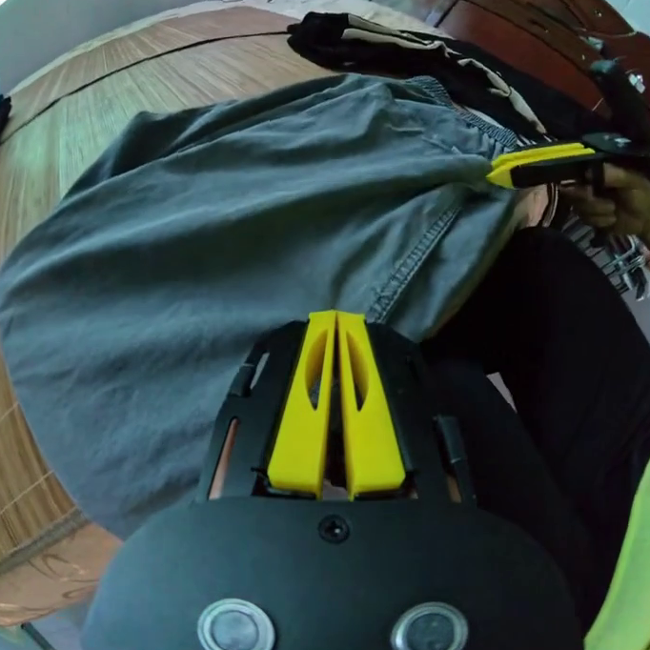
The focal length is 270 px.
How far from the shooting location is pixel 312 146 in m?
0.24

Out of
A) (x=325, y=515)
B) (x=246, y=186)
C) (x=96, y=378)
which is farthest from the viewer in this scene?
(x=246, y=186)

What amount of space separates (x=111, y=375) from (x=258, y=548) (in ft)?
0.55

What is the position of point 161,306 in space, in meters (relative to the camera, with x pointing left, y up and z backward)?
(0.115, 0.013, -0.170)

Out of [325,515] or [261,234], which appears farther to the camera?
[261,234]

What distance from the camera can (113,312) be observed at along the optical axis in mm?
163

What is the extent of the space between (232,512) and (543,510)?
0.23 m

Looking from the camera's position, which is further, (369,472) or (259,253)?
(259,253)

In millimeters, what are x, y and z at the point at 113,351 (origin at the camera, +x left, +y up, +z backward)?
(147, -18, -154)

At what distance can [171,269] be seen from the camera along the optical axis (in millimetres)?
179

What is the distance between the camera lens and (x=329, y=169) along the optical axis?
0.23m

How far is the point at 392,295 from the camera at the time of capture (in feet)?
0.62

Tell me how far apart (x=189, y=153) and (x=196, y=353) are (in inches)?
7.35

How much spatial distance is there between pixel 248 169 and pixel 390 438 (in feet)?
0.81

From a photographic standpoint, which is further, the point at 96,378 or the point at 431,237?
the point at 431,237

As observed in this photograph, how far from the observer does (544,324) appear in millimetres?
254

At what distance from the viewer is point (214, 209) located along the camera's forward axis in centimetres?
19.9

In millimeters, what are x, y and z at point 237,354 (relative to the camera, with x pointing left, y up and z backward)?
(55, -18, -164)

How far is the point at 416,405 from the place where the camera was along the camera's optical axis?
0.08 m

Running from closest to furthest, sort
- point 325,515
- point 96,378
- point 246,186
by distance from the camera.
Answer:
point 325,515
point 96,378
point 246,186

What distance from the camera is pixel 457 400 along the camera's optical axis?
19.1cm

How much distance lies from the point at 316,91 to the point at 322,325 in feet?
1.11

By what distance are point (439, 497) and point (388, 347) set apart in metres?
0.06
